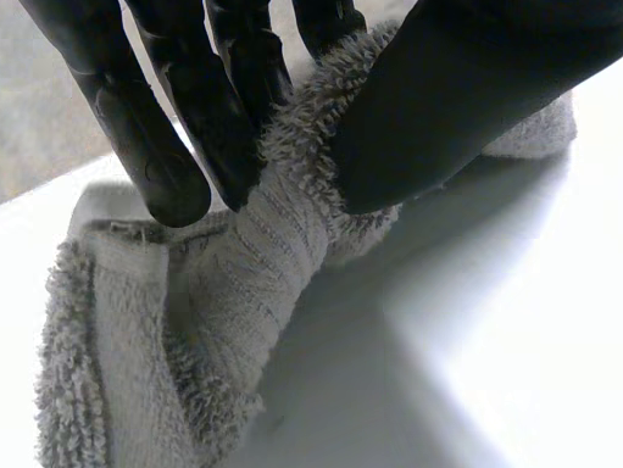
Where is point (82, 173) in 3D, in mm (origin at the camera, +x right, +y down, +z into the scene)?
(-308, -81, 634)

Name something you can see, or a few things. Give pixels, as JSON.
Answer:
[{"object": "towel", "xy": [271, 252]}]

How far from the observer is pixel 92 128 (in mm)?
656

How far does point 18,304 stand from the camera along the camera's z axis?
34.3cm

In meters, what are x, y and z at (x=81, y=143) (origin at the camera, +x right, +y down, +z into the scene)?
(-0.322, -0.127, 0.659)

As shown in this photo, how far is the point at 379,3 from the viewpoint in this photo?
71.8 centimetres

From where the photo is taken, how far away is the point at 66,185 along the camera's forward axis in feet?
1.985

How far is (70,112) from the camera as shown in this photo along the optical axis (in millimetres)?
639

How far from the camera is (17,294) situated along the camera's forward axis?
360 mm

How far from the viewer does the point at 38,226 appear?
0.496 meters

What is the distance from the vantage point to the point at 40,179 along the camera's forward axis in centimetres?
66.0
